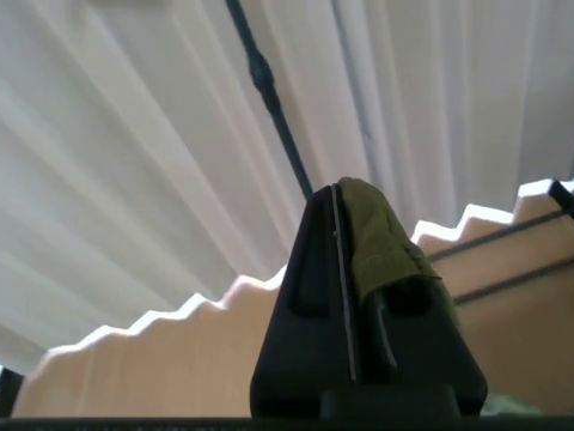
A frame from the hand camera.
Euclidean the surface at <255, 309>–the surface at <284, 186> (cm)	51
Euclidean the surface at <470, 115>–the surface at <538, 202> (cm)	49
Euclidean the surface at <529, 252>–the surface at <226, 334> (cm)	101
